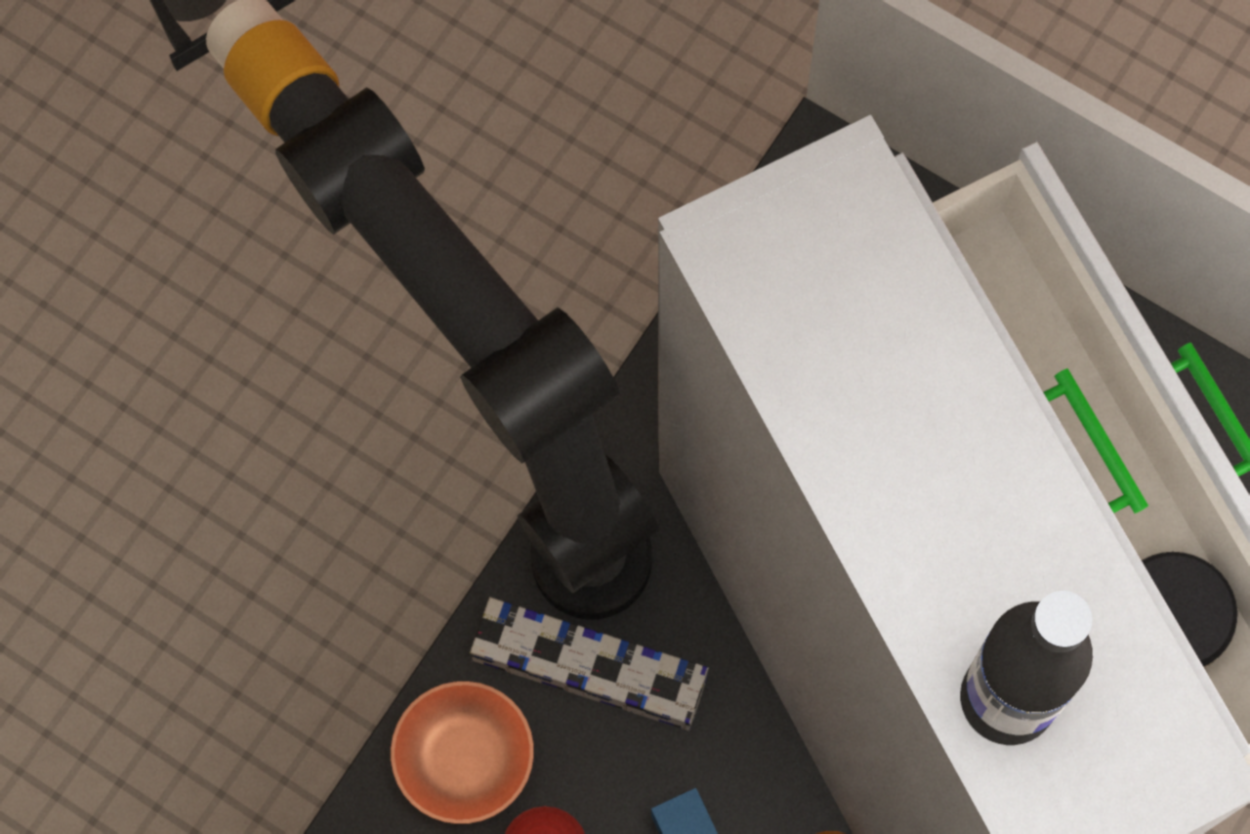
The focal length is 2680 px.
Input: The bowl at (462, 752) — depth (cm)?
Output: 223 cm from the camera.
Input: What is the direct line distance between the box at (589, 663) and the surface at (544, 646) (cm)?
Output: My estimate is 4 cm.
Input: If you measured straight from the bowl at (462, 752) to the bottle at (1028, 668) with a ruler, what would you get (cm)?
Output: The distance is about 85 cm.
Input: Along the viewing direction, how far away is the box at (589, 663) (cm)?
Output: I'd say 221 cm.
